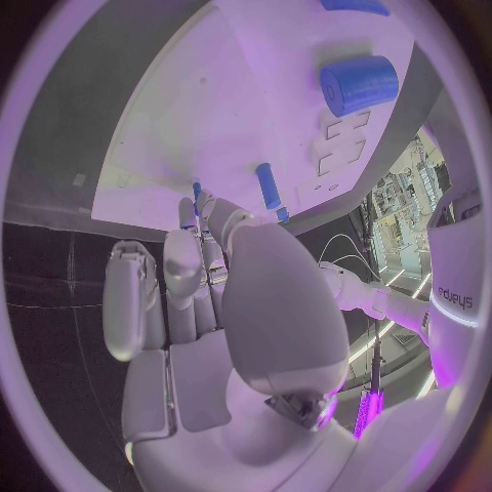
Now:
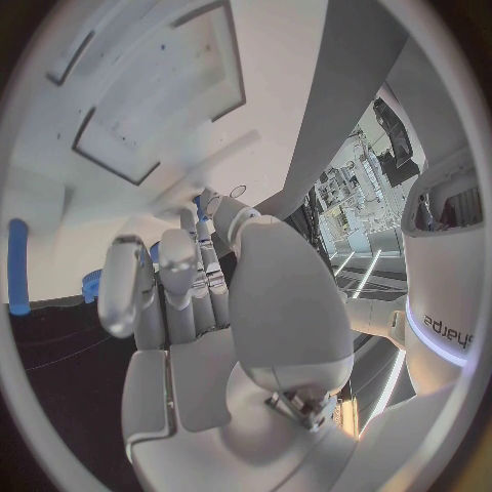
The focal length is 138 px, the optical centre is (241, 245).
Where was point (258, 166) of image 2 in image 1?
[345, 175]
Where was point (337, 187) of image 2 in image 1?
[394, 193]
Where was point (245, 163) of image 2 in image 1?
[341, 173]
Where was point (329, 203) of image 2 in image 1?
[384, 210]
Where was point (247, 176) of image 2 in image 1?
[339, 179]
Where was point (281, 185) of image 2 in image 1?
[352, 186]
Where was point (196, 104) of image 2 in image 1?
[346, 158]
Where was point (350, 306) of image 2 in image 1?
[391, 298]
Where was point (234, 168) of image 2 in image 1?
[336, 175]
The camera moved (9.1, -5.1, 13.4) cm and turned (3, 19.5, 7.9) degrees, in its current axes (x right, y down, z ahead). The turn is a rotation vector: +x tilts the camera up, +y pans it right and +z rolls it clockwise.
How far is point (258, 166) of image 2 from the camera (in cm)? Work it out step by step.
In image 1: (345, 175)
Lens distortion: too large to triangulate
Depth by eye ≈ 14.8 cm
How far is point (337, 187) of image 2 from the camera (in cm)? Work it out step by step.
In image 1: (394, 193)
Lens distortion: too large to triangulate
Depth by eye ≈ 249.5 cm
